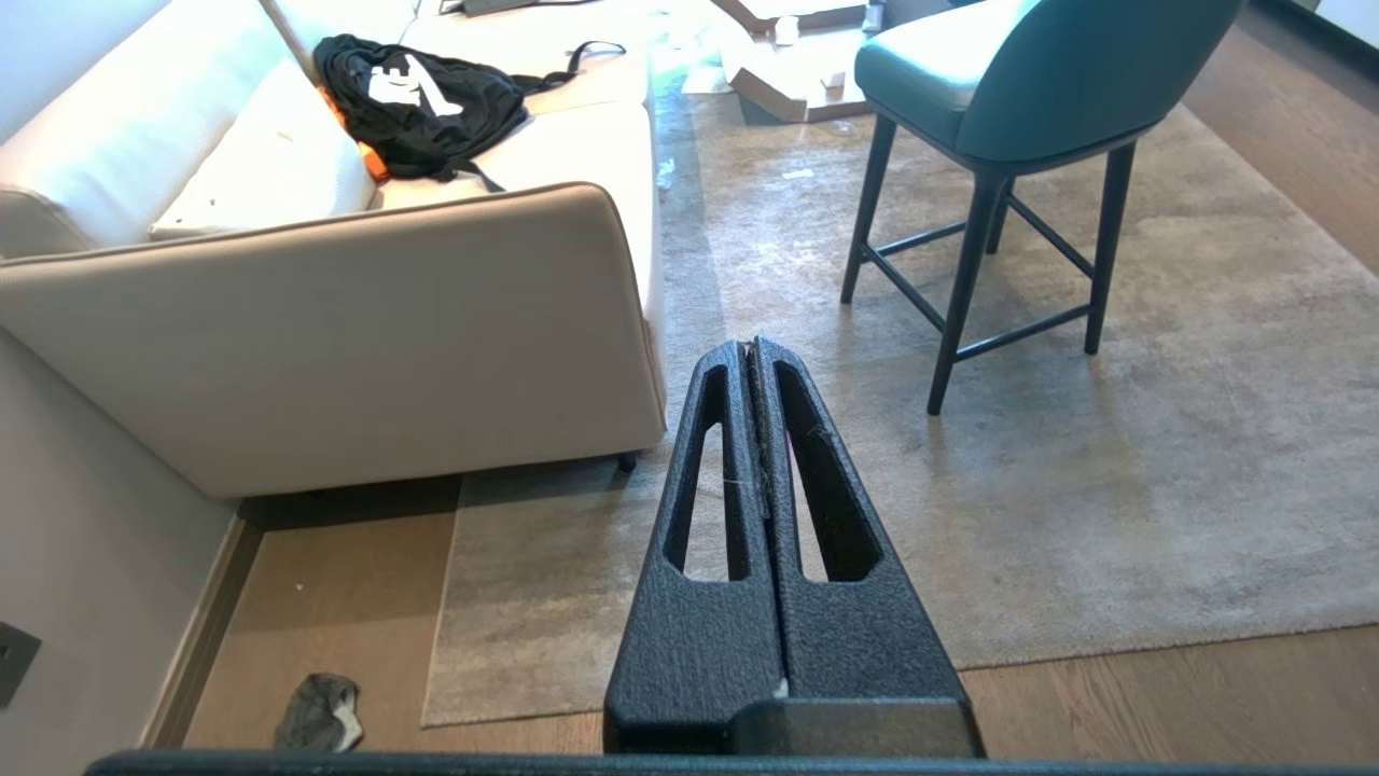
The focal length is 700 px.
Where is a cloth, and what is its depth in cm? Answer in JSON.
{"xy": [317, 712], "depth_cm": 111.1}
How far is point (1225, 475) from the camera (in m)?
1.234
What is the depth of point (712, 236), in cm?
181.5
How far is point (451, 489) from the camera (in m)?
1.397
